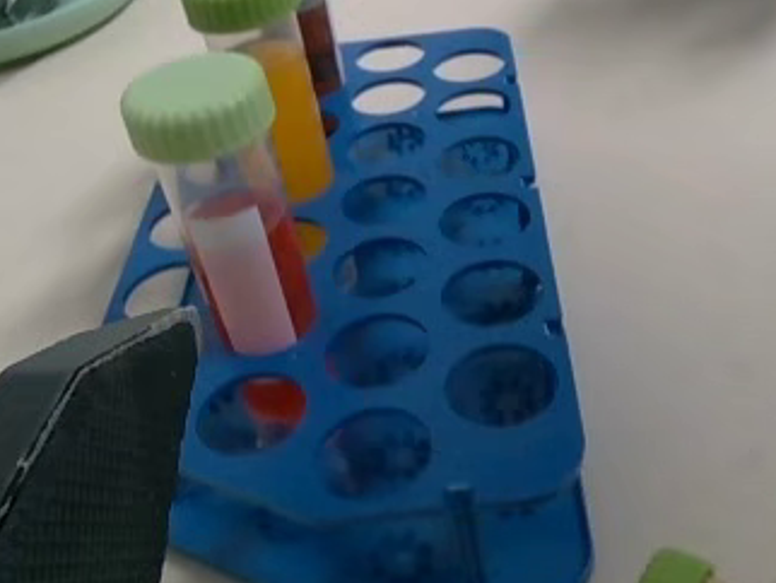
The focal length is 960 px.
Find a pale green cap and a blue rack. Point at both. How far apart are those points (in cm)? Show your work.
Pale green cap: at (196, 109), depth ≈ 20.9 cm
Blue rack: at (401, 495), depth ≈ 20.4 cm
Difference in the image plane ≈ 9.5 cm
Depth difference = 20.9 − 20.4 = 0.5 cm
Total distance = √(difference in the image plane² + depth difference²) = √(9.5² + 0.5²) = 9.5 cm
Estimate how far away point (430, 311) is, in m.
0.253
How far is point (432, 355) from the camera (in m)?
0.239
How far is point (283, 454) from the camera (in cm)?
22.0
